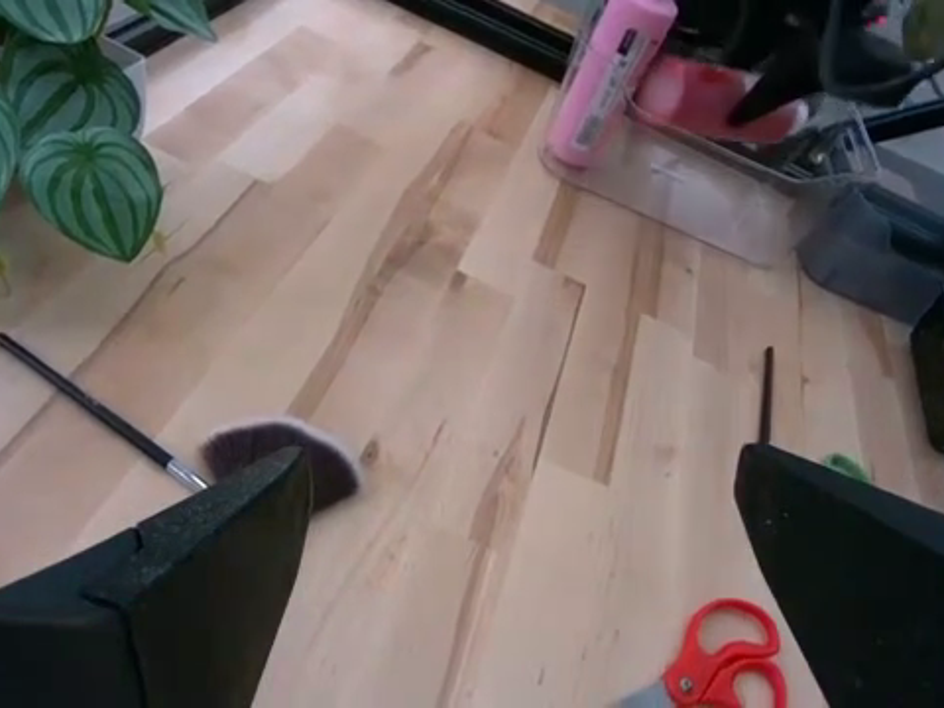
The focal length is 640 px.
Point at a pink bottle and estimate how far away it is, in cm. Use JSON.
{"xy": [608, 67], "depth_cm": 47.5}
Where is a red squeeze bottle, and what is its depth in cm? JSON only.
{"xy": [691, 91], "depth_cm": 47.9}
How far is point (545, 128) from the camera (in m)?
0.57
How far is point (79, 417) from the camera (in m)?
0.29
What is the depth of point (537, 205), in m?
0.50
